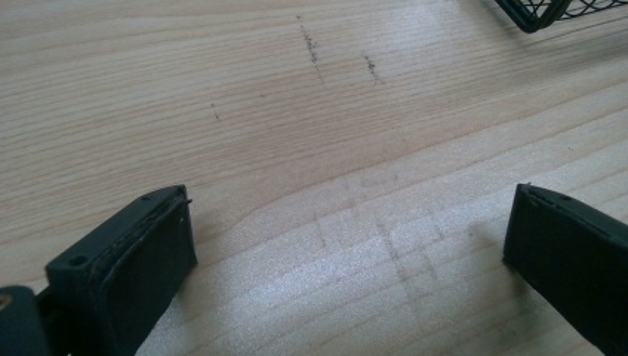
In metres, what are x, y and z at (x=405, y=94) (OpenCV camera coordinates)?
(0.035, -0.033, 0.125)

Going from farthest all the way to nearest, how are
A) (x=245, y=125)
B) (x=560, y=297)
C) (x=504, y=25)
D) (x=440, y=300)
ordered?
(x=504, y=25) → (x=245, y=125) → (x=440, y=300) → (x=560, y=297)

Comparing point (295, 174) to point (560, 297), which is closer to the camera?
point (560, 297)

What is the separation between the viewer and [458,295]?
0.303 feet

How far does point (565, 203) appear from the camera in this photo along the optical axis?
0.232 ft

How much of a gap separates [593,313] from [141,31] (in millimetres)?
180

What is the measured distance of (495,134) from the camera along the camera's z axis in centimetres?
11.7

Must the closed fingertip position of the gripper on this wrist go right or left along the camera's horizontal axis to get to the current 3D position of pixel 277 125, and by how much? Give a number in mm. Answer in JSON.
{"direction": "left", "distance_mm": 23}

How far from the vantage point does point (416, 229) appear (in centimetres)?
10.2

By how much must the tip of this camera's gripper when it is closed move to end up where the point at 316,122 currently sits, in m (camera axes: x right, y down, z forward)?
(-0.009, -0.028, 0.007)

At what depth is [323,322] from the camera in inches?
3.55

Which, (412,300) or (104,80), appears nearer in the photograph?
(412,300)

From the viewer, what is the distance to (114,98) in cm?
12.7

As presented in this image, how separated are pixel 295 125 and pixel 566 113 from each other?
0.335ft

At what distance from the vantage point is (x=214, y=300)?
94 mm

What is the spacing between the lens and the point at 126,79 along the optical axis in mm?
131

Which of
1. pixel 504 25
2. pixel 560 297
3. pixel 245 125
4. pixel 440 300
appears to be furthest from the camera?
pixel 504 25

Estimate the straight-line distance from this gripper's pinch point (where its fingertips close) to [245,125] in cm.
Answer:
4.5

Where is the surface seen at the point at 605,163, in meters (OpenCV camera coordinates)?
(0.100, -0.005, 0.110)

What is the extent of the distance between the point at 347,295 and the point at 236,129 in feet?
0.23

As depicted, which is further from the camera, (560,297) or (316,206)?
(316,206)

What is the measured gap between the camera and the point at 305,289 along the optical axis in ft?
0.31

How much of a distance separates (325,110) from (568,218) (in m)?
0.08

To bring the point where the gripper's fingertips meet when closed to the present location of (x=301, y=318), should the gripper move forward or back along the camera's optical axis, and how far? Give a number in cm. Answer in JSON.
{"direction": "back", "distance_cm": 2.3}

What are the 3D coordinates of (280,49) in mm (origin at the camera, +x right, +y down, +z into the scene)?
(-14, -55, 137)

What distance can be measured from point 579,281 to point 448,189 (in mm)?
46

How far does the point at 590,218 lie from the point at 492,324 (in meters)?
0.04
